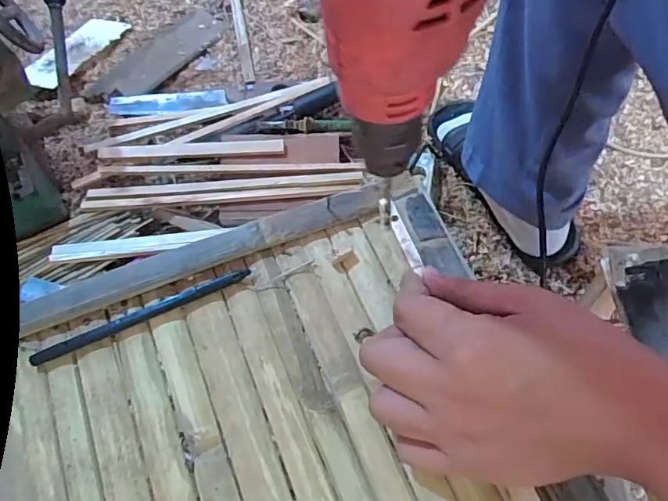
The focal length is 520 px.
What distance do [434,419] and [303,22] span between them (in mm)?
882

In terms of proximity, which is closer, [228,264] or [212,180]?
[228,264]

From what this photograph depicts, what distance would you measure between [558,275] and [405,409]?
1.753 ft

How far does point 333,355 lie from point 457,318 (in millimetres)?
90

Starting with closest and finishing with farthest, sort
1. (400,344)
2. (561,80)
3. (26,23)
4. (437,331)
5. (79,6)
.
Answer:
(437,331) < (400,344) < (561,80) < (26,23) < (79,6)

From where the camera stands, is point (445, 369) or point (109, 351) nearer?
point (445, 369)

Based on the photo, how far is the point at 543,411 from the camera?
0.730 feet

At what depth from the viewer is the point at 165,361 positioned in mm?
307

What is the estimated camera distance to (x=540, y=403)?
0.730 feet

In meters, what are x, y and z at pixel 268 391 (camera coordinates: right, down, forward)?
(-0.037, 0.080, 0.295)

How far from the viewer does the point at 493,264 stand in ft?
2.35

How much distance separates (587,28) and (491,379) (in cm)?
35.8

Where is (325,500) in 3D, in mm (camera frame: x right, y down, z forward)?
(-4, 130, 269)

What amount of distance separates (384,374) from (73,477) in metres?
0.18

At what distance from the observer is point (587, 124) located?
1.745 ft

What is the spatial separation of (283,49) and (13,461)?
821 mm

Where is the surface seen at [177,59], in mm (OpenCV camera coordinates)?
(-281, -343, 932)

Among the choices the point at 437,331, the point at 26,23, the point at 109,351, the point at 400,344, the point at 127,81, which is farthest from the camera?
the point at 127,81

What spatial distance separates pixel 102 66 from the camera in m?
0.91

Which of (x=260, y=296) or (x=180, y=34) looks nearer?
(x=260, y=296)

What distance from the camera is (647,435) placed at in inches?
8.55

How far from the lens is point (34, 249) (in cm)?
70.5

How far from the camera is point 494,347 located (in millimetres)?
225
